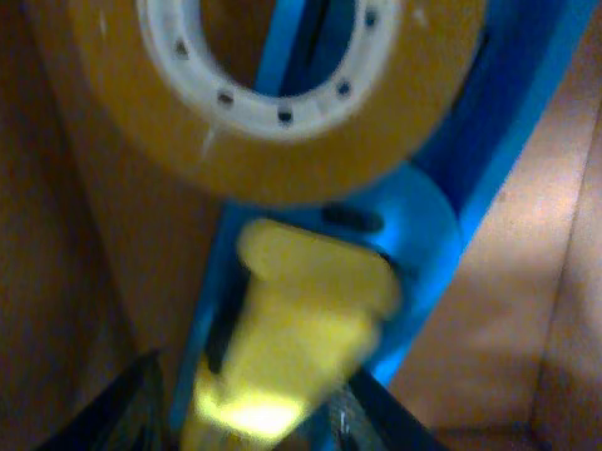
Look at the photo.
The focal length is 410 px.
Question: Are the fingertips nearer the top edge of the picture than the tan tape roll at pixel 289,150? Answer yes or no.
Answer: no

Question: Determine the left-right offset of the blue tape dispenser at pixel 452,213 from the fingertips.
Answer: 4.0 cm right

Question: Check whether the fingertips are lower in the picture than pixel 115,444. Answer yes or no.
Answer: no

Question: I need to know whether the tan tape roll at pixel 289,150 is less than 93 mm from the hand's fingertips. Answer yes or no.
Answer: yes

